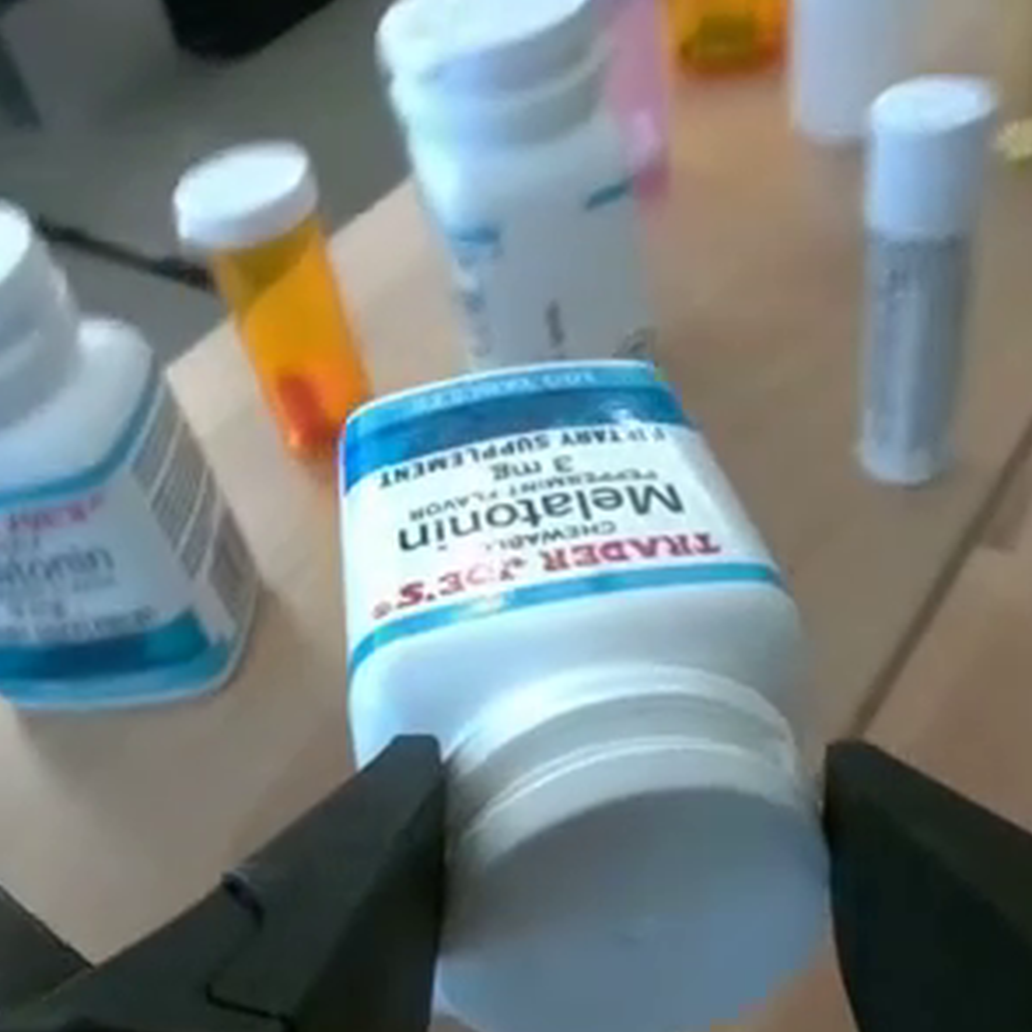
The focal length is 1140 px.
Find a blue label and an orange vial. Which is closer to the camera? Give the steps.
Blue label: pixel (540, 536), depth ≈ 11.7 cm
Orange vial: pixel (274, 278), depth ≈ 22.1 cm
Compare the depths: 11.7 < 22.1
Answer: blue label
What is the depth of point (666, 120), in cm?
30.8
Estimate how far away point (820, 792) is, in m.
0.105
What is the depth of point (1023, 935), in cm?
6.9
